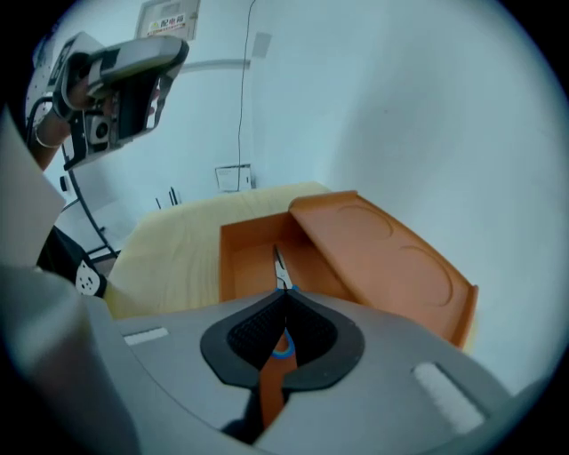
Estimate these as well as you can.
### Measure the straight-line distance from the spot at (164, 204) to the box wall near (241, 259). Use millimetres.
1308 mm.

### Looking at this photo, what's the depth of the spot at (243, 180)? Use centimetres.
107.9 cm.

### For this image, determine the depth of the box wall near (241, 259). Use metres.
0.200 m.

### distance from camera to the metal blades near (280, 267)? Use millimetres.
186 mm.

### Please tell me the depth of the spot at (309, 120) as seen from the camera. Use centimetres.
43.1 cm.

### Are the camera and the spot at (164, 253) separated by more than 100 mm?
Yes.

